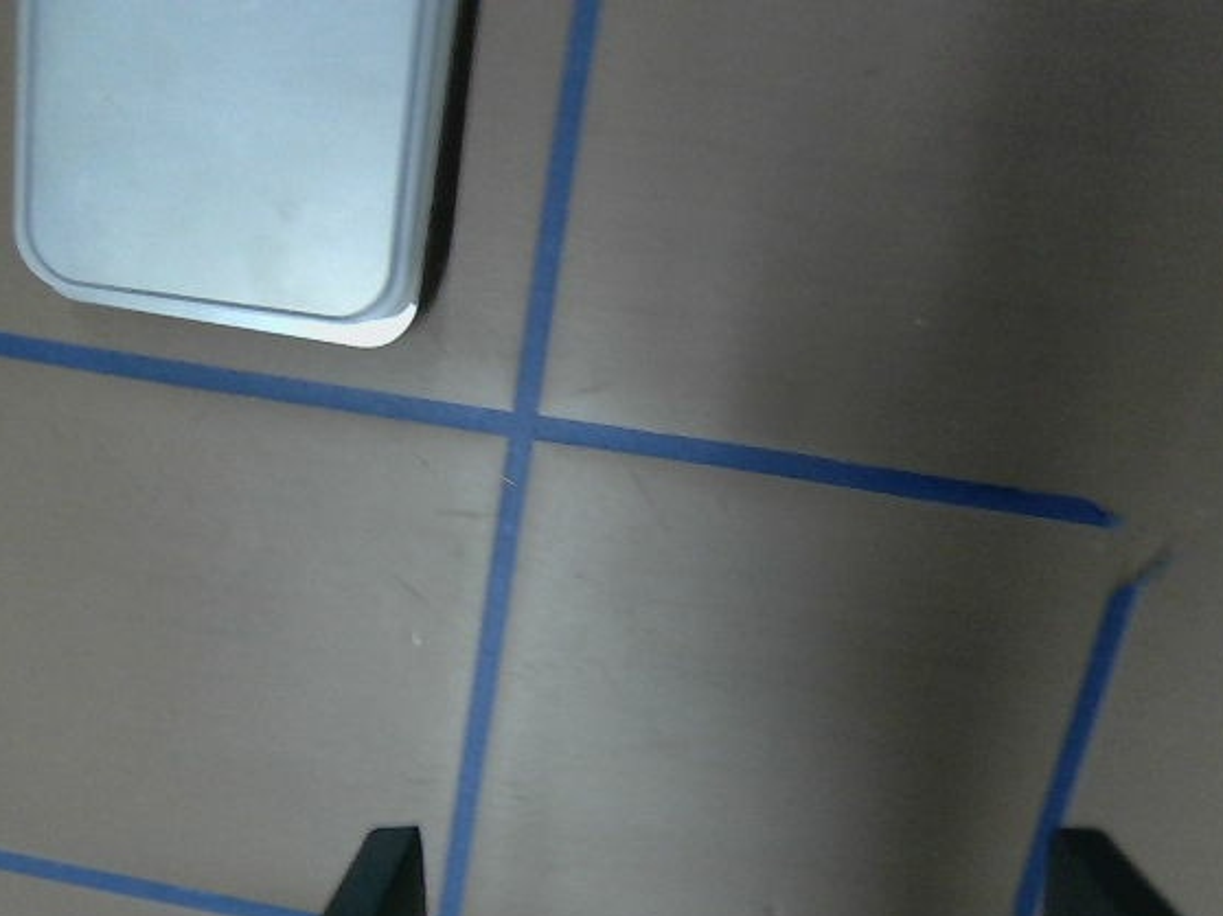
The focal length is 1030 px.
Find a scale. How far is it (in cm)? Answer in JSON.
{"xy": [226, 156], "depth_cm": 40.4}
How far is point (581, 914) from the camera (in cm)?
47.2
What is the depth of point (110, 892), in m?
0.485
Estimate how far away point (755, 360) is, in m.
0.418
